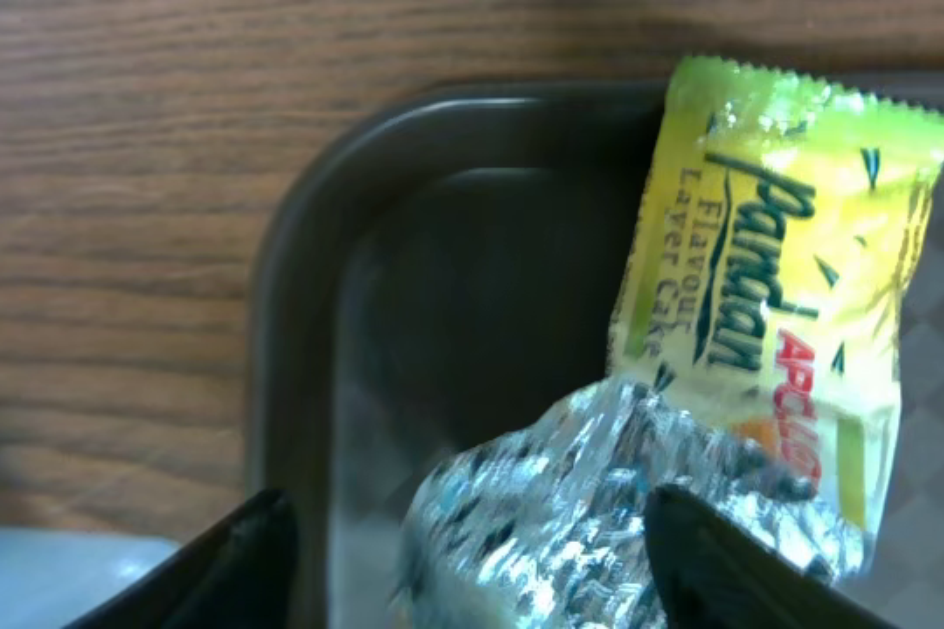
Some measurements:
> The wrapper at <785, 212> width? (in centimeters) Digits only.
4.9
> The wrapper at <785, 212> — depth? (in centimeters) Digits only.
10.4
